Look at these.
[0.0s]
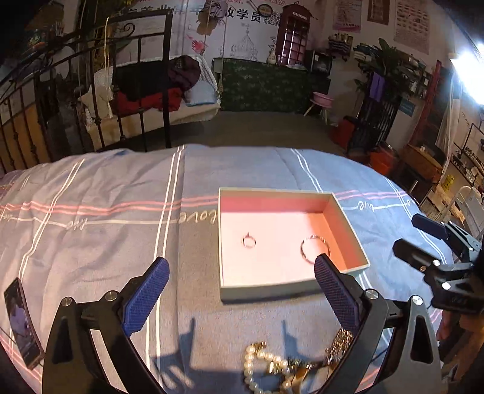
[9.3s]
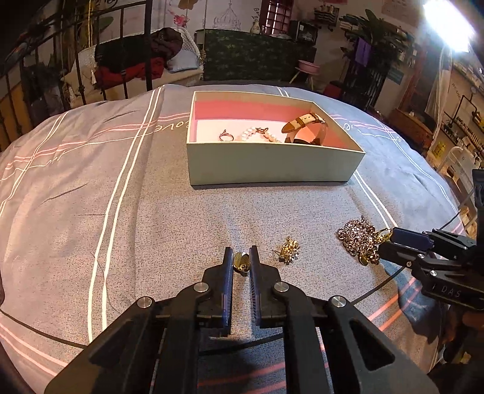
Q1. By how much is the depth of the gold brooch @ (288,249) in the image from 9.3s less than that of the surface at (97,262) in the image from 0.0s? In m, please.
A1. 0.074 m.

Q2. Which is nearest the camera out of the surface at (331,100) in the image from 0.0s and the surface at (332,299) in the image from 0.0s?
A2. The surface at (332,299) in the image from 0.0s.

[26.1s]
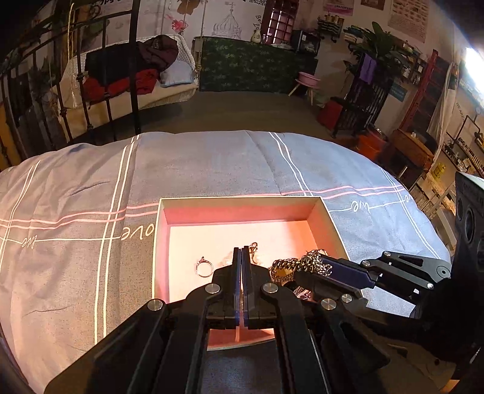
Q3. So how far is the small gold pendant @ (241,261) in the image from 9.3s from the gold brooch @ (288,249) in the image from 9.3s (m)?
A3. 0.038 m.

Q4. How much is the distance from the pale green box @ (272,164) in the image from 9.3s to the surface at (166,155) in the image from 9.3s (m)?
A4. 0.131 m.

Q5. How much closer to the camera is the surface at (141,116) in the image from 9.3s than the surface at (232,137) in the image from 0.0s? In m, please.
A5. 1.411 m.

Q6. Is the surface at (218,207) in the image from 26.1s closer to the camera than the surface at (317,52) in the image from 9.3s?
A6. Yes.

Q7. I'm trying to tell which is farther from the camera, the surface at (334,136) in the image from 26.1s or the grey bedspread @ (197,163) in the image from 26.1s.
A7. The surface at (334,136) in the image from 26.1s.

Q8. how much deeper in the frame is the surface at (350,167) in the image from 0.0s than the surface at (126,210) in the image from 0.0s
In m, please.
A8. 0.184 m.

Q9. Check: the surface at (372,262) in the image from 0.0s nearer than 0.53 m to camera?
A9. Yes.

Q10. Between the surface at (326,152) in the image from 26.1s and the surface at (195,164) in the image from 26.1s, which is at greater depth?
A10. The surface at (326,152) in the image from 26.1s.

